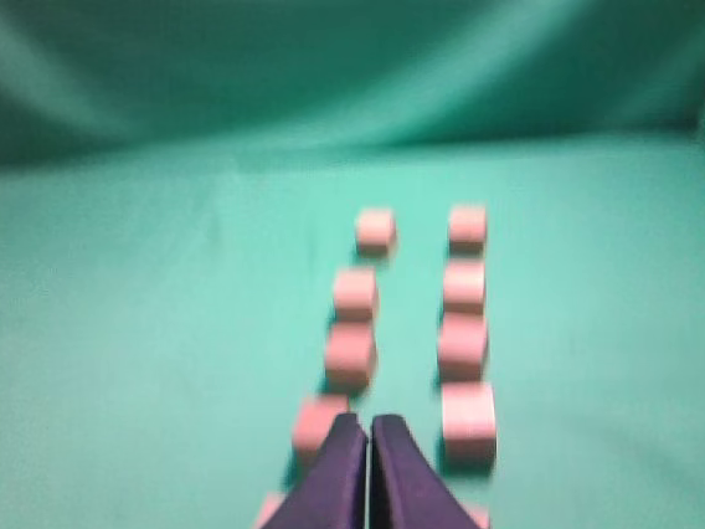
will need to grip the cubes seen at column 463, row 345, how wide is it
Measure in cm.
3.0
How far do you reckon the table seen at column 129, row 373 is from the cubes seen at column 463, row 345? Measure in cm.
24.2
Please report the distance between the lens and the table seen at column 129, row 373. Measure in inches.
17.6
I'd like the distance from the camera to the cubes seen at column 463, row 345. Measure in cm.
39.5
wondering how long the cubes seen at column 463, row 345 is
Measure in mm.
43
